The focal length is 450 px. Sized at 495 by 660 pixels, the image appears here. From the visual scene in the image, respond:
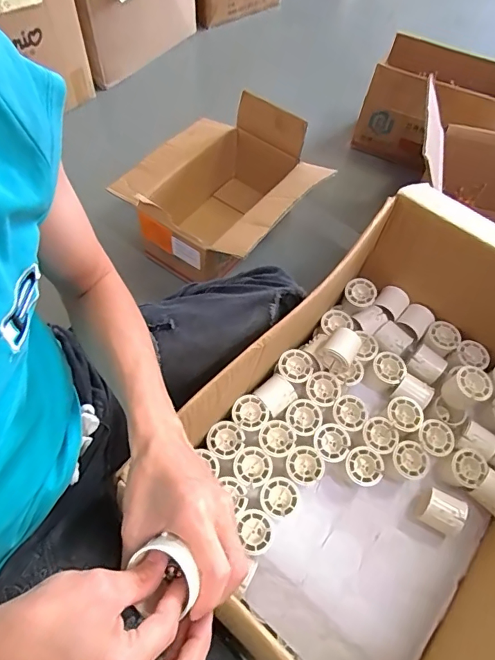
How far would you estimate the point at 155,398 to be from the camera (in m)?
0.391

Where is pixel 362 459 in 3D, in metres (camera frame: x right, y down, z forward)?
(0.171, 0.193, 0.663)

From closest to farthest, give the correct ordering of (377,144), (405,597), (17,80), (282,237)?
(17,80), (405,597), (282,237), (377,144)

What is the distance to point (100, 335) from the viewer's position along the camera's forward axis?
44.9 cm

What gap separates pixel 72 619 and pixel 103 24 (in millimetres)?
1579

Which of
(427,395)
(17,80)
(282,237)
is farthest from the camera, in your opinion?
(282,237)

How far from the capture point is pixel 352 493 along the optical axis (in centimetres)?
68.1

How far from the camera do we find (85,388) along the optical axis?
0.553 meters

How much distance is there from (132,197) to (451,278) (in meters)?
0.688

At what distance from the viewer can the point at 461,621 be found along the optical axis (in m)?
0.691

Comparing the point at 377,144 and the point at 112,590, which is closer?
the point at 112,590

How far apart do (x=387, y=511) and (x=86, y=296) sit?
53.1 cm

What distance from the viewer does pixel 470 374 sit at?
0.675 m

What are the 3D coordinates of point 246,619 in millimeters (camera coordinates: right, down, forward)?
(-1, 262, 404)

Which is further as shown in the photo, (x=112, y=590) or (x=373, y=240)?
(x=373, y=240)

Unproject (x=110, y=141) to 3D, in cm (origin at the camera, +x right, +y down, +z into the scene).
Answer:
(-45.5, -62.6, 148.5)

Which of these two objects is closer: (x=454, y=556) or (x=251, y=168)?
(x=454, y=556)

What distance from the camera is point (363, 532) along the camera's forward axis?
2.138 feet

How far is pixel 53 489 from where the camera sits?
0.473 metres

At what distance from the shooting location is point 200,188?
1.248 m

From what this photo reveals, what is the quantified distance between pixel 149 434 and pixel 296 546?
38.4 centimetres

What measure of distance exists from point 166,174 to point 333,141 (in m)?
0.635

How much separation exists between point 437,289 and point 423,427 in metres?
0.236
